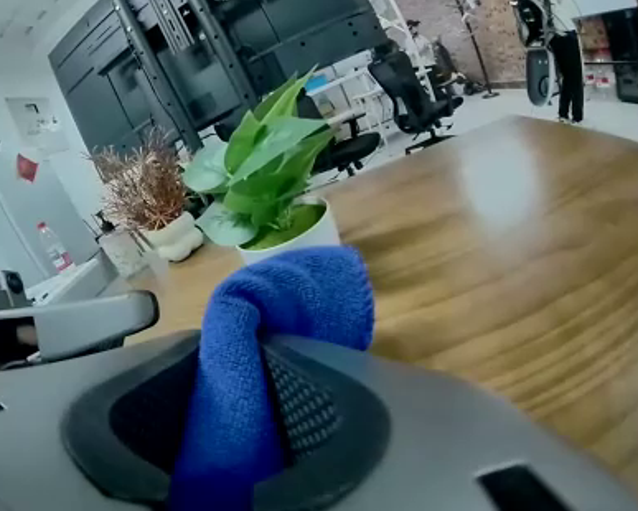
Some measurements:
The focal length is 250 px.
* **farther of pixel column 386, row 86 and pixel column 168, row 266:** pixel column 386, row 86
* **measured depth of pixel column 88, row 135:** 62.6 centimeters
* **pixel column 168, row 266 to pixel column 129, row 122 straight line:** 63.0 centimeters
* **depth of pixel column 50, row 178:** 86.0 centimeters
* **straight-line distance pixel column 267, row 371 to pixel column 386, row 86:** 245.6 centimeters
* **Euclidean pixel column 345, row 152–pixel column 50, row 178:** 212.1 centimeters
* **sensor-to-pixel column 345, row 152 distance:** 190.9 centimeters
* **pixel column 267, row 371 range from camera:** 9.7 centimeters
